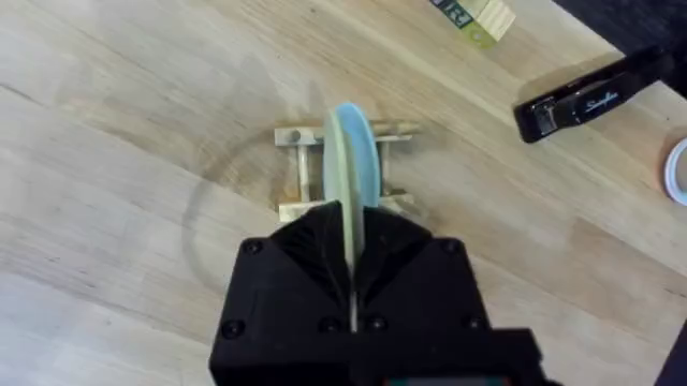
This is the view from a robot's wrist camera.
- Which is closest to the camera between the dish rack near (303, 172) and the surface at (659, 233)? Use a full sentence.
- Of the dish rack near (303, 172) and the surface at (659, 233), nearest the camera position is the dish rack near (303, 172).
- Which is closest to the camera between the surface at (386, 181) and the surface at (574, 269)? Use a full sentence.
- Of the surface at (386, 181) and the surface at (574, 269), nearest the camera position is the surface at (386, 181).
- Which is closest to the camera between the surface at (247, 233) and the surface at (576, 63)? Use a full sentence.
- Of the surface at (247, 233) and the surface at (576, 63), nearest the camera position is the surface at (247, 233).
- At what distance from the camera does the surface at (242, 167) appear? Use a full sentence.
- From the lens, the surface at (242, 167) is about 35.0 cm away.
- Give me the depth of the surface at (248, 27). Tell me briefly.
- The depth of the surface at (248, 27) is 34.0 cm.
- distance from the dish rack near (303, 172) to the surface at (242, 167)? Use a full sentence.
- In the real scene, the dish rack near (303, 172) and the surface at (242, 167) are separated by 5.4 cm, point to point.
